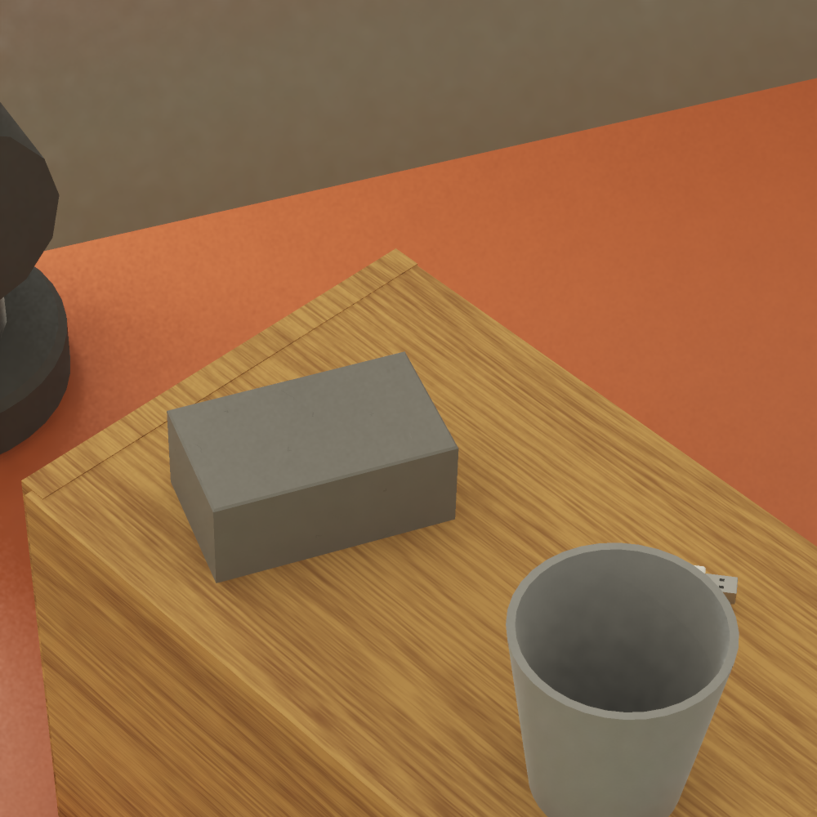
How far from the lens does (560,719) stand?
0.88 meters

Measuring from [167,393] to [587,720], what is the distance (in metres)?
0.28

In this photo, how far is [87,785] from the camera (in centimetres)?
113.5

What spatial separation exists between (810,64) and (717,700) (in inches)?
36.46

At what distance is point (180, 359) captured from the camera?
1.39 m

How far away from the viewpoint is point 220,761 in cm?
102.4

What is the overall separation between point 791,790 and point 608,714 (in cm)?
11.0

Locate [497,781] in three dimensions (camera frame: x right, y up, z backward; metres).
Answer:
(0.031, -0.128, -0.946)

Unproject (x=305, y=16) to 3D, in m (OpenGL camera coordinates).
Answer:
(-0.059, 0.224, -1.576)

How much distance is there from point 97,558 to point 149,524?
2.5 cm

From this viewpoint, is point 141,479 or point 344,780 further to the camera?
point 141,479

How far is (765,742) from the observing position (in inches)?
37.82

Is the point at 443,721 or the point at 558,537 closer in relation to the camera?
the point at 443,721

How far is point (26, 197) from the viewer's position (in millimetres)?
1257

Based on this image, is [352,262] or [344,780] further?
[352,262]

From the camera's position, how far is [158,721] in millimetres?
1049

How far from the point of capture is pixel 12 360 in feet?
4.39

